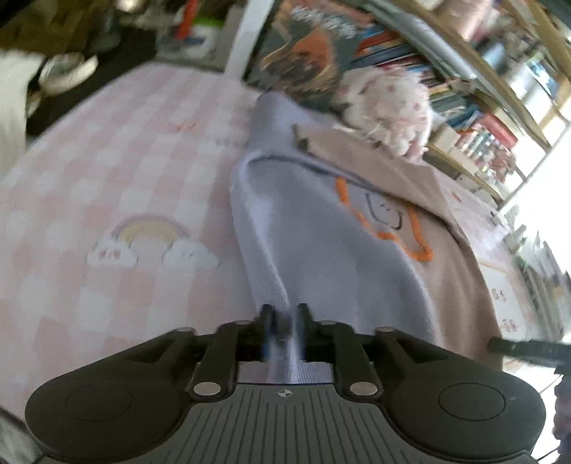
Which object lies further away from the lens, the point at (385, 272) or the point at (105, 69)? point at (105, 69)
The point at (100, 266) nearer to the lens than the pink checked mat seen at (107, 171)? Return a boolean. true
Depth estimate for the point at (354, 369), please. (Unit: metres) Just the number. 0.067
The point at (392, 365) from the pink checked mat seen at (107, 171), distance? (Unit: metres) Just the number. 0.261
